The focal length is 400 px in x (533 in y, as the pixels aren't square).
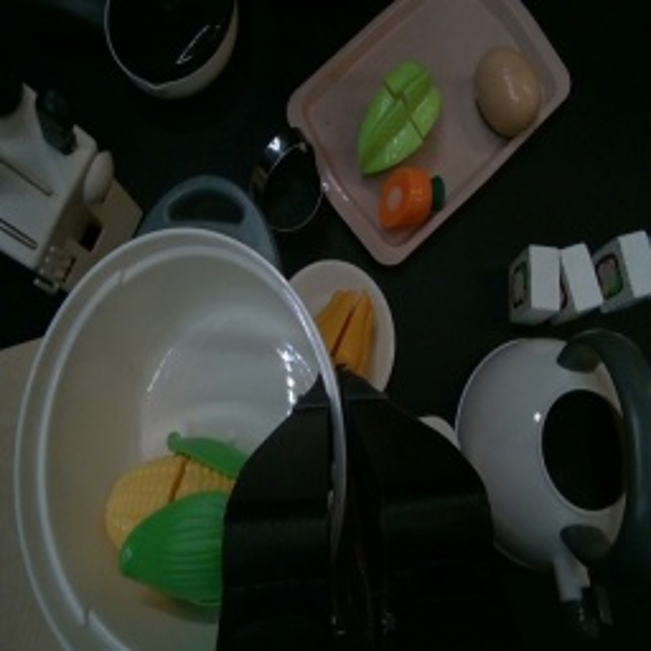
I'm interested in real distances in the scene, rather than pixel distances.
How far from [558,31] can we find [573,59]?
0.079ft

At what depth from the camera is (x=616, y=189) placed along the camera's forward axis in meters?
0.329

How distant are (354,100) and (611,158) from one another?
22.0 cm

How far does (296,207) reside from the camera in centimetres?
31.6

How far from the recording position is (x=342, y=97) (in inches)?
13.46

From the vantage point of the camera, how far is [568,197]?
0.329 meters

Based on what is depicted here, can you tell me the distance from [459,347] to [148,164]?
285 millimetres

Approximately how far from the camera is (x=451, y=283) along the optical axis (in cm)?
32.1

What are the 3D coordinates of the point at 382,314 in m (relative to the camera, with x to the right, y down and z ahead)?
(0.041, -0.008, 0.295)

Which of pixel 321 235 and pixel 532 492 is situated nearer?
pixel 532 492

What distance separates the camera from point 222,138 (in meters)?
0.342

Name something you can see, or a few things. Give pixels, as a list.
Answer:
- pot (288, 176)

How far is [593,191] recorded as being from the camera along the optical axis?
0.329 metres

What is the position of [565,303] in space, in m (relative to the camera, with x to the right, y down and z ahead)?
(0.177, -0.014, 0.292)

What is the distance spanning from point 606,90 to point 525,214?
0.115m

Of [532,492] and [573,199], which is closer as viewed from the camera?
[532,492]

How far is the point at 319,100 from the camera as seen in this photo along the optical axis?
34.3cm
